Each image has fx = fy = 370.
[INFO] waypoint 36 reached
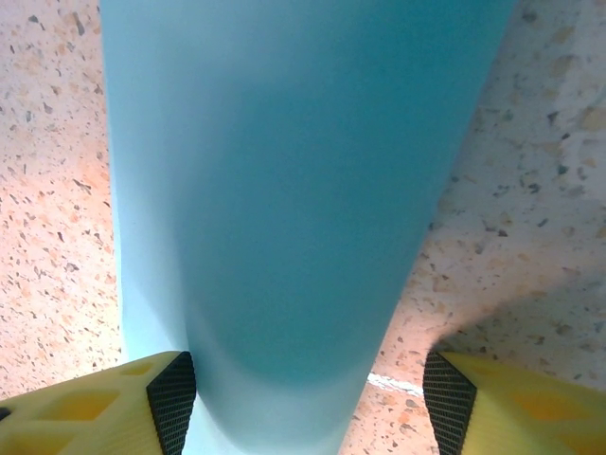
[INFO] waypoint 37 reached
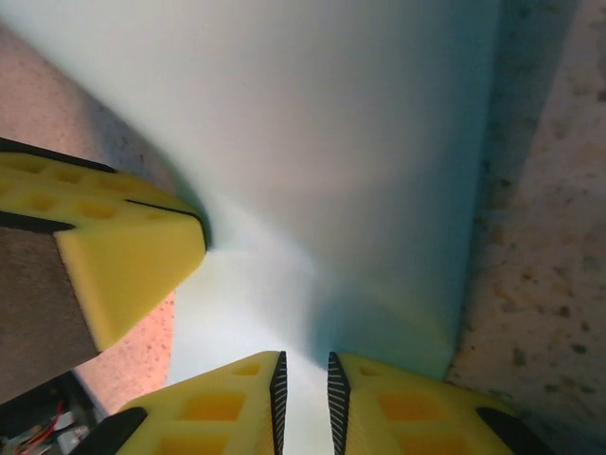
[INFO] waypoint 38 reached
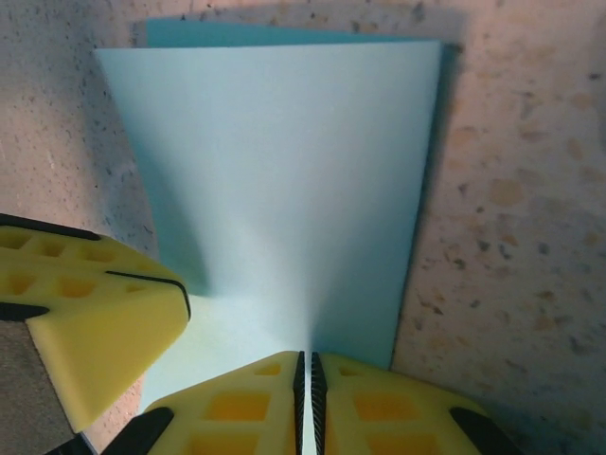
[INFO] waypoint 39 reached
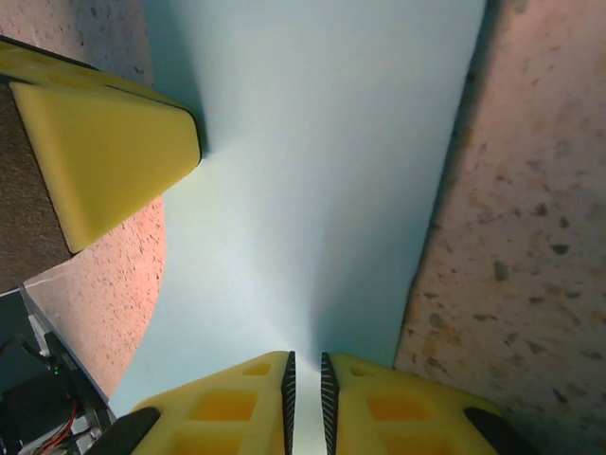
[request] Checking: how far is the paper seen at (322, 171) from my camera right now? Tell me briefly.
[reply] 0.076 metres from the camera.
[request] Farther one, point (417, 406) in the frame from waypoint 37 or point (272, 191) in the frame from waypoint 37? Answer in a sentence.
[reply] The farther one is point (272, 191) in the frame from waypoint 37.
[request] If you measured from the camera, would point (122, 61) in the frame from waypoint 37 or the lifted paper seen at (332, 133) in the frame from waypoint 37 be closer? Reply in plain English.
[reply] The lifted paper seen at (332, 133) in the frame from waypoint 37.
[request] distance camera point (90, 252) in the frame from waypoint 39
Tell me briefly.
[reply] About 0.228 metres from the camera.
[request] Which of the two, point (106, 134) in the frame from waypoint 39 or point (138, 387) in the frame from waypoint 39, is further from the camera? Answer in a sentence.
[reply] The farther one is point (138, 387) in the frame from waypoint 39.
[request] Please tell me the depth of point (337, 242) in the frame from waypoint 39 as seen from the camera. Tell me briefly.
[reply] Roughly 0.079 metres.
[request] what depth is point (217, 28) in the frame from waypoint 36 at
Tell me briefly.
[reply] Around 0.071 metres.
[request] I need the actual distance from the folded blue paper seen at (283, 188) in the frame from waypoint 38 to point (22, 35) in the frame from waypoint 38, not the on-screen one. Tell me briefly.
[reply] About 0.186 metres apart.
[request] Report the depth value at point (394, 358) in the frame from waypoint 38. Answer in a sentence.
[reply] Point (394, 358) in the frame from waypoint 38 sits about 0.076 metres away.
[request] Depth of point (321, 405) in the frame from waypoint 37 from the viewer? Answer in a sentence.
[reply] That's 0.103 metres.
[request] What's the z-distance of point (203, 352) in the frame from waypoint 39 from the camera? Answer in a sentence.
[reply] It's 0.149 metres away.
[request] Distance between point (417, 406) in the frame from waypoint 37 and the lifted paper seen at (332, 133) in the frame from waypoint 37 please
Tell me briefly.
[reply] Approximately 0.054 metres.
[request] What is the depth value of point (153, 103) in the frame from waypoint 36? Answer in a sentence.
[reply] The camera is 0.084 metres from point (153, 103) in the frame from waypoint 36.
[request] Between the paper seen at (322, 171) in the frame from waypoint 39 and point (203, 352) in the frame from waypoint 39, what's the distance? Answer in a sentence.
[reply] My estimate is 0.106 metres.
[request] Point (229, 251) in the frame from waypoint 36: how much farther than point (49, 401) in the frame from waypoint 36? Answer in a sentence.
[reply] It's 0.026 metres farther away.
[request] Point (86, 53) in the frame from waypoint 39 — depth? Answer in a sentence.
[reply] Point (86, 53) in the frame from waypoint 39 sits about 0.141 metres away.
